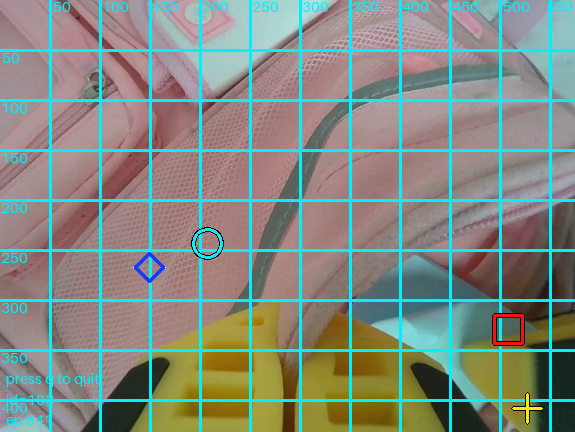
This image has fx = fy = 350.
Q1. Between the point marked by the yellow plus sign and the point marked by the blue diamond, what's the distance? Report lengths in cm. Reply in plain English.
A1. Looks like 15.5 centimeters.

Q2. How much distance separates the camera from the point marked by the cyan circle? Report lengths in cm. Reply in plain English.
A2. Estimated at 14.8 centimeters.

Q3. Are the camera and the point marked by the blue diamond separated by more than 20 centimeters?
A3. Nope

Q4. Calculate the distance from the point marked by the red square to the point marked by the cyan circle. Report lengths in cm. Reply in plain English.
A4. It comes to 14.1 centimeters.

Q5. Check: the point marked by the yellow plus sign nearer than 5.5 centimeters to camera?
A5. Nope

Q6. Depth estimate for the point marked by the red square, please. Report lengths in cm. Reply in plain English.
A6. Estimated at 15.8 centimeters.

